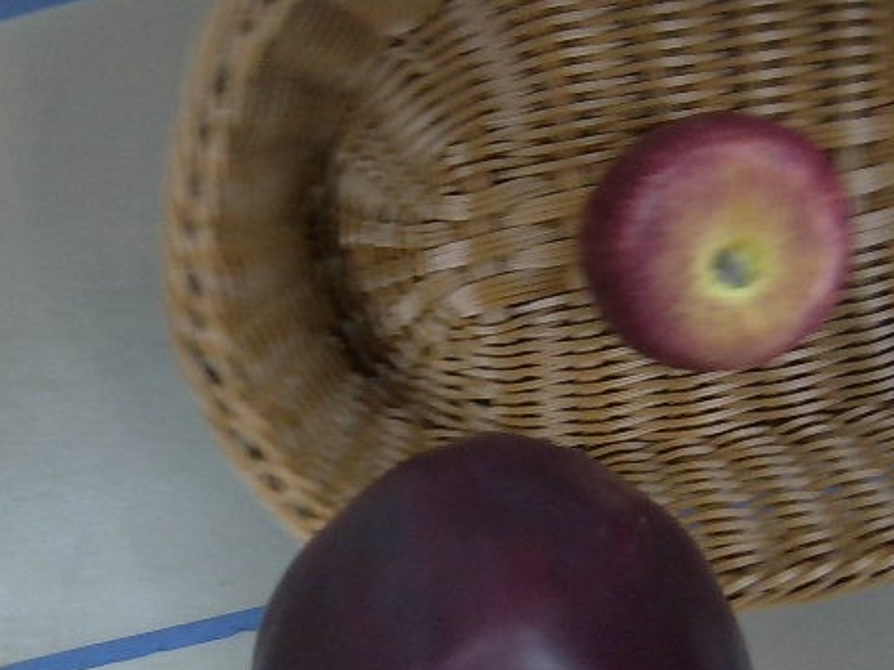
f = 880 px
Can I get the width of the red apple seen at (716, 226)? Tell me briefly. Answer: Looks like 7.3 cm.
